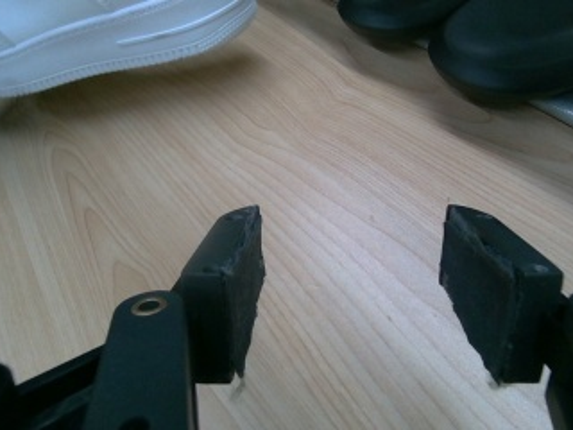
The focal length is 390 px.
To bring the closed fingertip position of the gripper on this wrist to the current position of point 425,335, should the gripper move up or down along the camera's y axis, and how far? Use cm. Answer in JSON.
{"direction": "down", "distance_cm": 4.8}

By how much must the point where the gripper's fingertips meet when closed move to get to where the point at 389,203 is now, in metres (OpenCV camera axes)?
(0.038, -0.013, 0.100)

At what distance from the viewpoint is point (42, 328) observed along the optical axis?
0.787ft

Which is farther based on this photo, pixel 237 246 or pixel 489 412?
pixel 489 412

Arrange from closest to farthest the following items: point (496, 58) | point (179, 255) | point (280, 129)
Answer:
point (496, 58), point (179, 255), point (280, 129)

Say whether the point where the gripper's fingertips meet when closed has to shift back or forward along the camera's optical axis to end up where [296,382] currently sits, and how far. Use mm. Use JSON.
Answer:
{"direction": "forward", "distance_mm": 66}

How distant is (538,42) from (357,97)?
0.110 m

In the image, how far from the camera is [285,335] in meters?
0.190

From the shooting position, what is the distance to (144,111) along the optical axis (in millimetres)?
327

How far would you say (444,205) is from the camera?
199 mm

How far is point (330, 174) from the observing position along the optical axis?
23.4cm

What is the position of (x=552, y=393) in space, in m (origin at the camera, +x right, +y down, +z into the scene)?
(0.048, 0.032, 0.065)

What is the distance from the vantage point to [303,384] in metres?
0.176

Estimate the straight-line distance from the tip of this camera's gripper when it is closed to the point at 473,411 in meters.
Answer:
0.098

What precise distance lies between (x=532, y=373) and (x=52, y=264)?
27.8 centimetres

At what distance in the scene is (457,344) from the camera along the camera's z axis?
16.3cm

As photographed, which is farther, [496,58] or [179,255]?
[179,255]

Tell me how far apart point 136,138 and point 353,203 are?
0.608ft

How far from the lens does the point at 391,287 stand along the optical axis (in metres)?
0.186

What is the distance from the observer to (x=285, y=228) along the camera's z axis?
22.3 centimetres

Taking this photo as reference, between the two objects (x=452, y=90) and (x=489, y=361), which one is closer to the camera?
(x=489, y=361)

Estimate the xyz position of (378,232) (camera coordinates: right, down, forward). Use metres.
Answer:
(0.049, 0.009, 0.204)

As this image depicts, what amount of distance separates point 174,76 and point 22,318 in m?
0.213

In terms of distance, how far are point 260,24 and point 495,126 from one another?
0.747 ft

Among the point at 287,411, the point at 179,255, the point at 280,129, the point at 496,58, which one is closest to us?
the point at 287,411

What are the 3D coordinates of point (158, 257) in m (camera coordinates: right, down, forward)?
(-0.076, 0.025, 0.241)

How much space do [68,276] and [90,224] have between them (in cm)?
3.8
